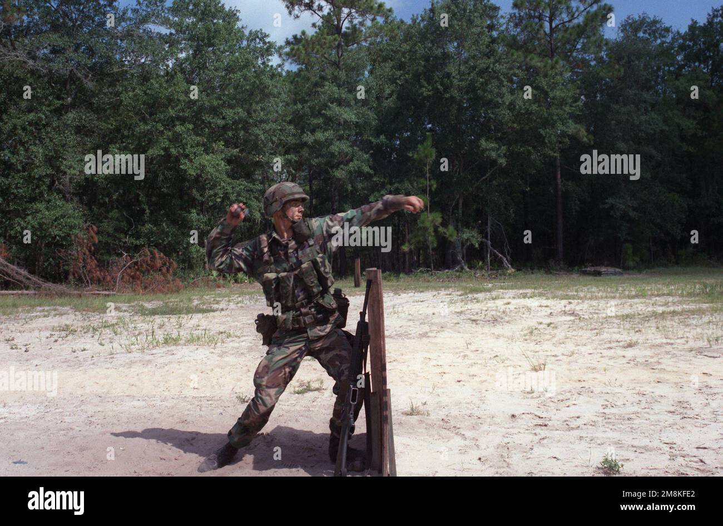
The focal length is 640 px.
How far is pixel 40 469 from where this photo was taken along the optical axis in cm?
515

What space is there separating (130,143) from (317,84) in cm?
1141

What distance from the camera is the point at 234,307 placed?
15742mm

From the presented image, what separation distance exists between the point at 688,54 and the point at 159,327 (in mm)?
35371

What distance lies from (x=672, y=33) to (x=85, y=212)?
33250 mm

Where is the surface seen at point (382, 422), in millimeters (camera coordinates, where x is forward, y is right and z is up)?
(4520, 151, -1131)

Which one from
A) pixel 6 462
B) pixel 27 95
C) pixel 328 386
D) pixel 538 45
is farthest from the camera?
pixel 538 45

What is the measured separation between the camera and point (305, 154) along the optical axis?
32.2m

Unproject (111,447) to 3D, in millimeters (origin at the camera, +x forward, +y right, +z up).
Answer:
(5613, -2193, -1620)

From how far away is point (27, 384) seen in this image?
832 cm

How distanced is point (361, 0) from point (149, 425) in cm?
3118

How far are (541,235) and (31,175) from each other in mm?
29396

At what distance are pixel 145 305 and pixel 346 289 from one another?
7.00 m

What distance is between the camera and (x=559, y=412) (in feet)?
21.1

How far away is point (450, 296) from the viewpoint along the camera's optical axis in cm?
1711

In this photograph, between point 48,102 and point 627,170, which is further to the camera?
point 627,170

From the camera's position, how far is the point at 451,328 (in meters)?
11.4

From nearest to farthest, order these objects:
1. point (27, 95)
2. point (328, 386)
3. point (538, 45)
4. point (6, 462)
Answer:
point (6, 462) → point (328, 386) → point (27, 95) → point (538, 45)

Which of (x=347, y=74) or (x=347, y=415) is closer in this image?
(x=347, y=415)

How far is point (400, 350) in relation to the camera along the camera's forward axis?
9688mm

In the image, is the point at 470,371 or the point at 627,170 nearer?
the point at 470,371

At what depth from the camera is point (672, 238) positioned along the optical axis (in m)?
36.5

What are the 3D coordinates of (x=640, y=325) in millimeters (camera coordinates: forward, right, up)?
(10656, 4655, -1047)
